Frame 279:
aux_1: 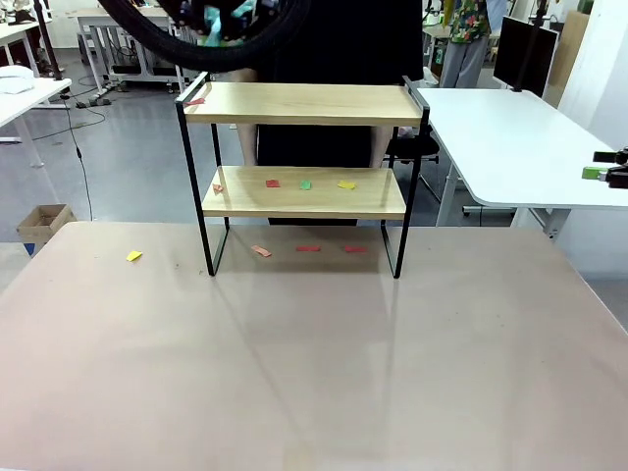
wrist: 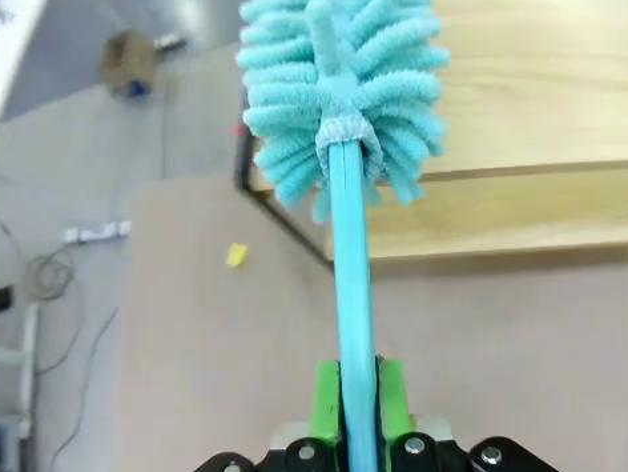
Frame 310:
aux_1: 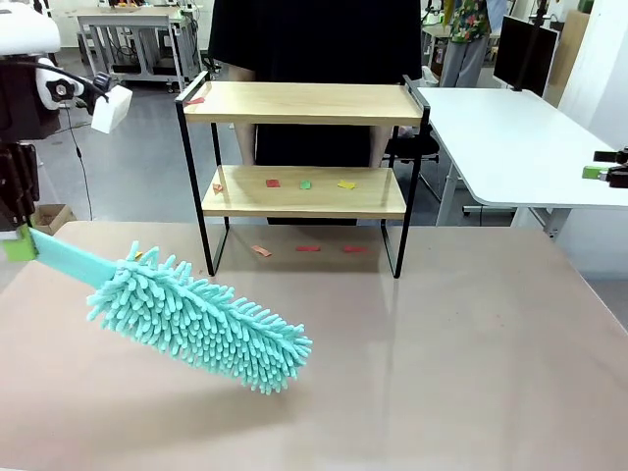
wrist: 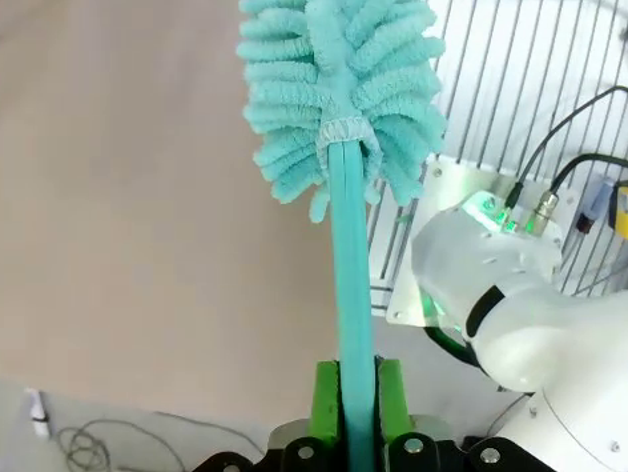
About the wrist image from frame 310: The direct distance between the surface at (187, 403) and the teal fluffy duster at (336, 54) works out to 49.4 centimeters.
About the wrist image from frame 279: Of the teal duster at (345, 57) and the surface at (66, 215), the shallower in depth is the teal duster at (345, 57).
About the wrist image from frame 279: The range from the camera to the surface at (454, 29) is 31.6 centimeters.
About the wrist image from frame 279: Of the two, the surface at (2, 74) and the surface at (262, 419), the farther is the surface at (2, 74).
